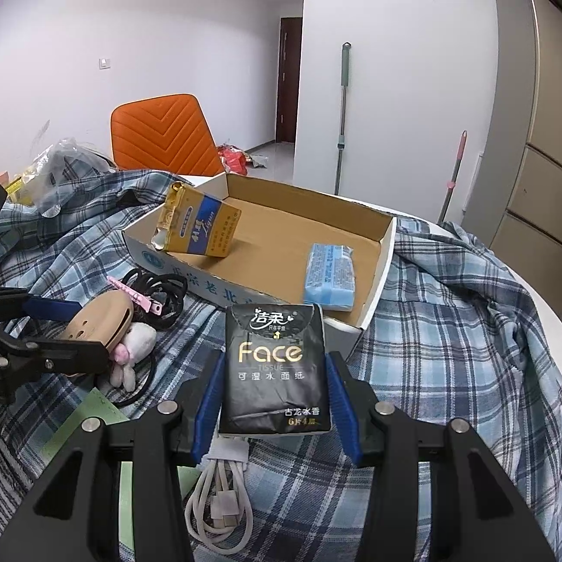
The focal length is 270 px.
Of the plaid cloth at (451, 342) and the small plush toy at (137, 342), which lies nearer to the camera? the small plush toy
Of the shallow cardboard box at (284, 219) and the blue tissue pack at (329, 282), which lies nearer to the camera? the blue tissue pack
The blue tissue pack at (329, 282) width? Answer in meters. approximately 0.041 m
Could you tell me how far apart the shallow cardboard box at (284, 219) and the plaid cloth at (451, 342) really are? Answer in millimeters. approximately 241 mm
